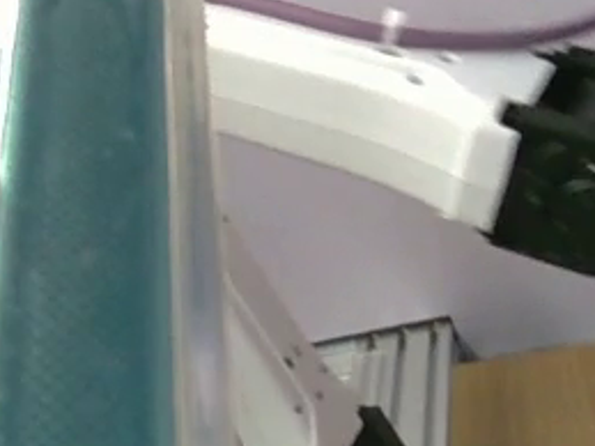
Report the depth value at point 410,180. Measure in inches. Number only.
Answer:
14.7
Camera-to-point 33,277 range, in inches? Number only.
Answer:
2.3
In the actual world, point 290,249 is how far from point 405,187, in inches? Number only.
Answer:
18.9
Point 414,113 vs point 476,428, which is nearer the lens?
Answer:
point 414,113
Camera distance of point 31,1, in inches? Number only.
Answer:
3.0
For this image, determine the depth of point 290,249. Measure in inches. Number only.
Answer:
33.5
